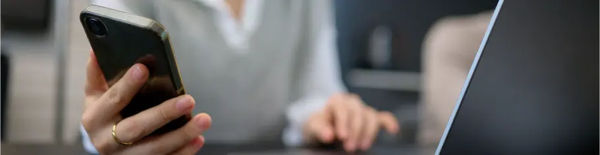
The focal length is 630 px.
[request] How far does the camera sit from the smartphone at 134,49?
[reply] Estimated at 50.9 centimetres.
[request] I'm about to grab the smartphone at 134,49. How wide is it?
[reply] Around 6.3 centimetres, I'd say.
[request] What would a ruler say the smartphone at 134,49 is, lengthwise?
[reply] Around 12.3 centimetres, longest side.
